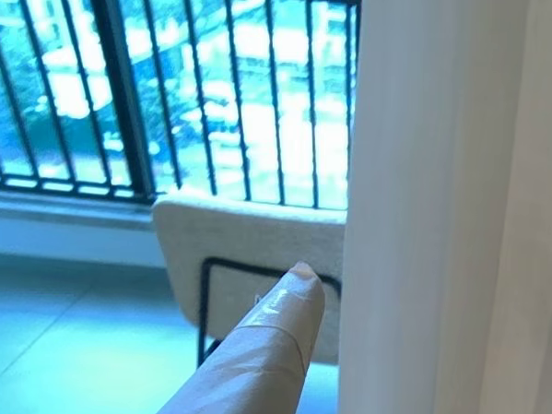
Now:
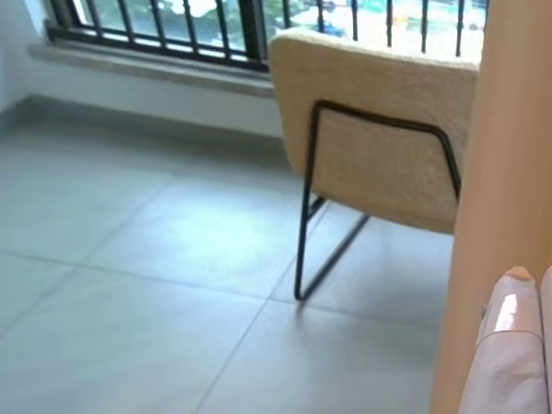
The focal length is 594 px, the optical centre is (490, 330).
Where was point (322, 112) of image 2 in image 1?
[213, 268]
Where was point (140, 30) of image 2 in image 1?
[12, 171]
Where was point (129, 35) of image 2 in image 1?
[0, 176]
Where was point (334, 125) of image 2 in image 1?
[226, 279]
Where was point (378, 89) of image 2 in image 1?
[268, 246]
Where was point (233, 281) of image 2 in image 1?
out of view
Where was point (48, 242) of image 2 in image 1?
out of view
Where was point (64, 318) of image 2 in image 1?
out of view
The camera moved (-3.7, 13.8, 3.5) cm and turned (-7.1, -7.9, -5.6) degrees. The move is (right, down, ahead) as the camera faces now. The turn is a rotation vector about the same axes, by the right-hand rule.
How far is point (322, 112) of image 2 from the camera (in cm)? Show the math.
Match in image 1: (213, 268)
Lens distortion: small
Without the rotation = (213, 268) rotated by (7.1, 7.9, 5.6) degrees = (313, 175)
Disparity in y = 175 - 112 = 63 px
Pixels from centre = 175 - 330 = -155 px
Depth = (focal length * move down - pixels from centre * move ahead) / disparity = (594 * 13.8 - (-155) * 3.5) / 63 = (8197.2 - (-542.5)) / 63 = 8739.7 / 63 = 138.7 cm
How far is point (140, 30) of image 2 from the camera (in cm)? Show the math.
Match in image 1: (12, 171)
Lens distortion: too large to triangulate
Depth: about 229.7 cm
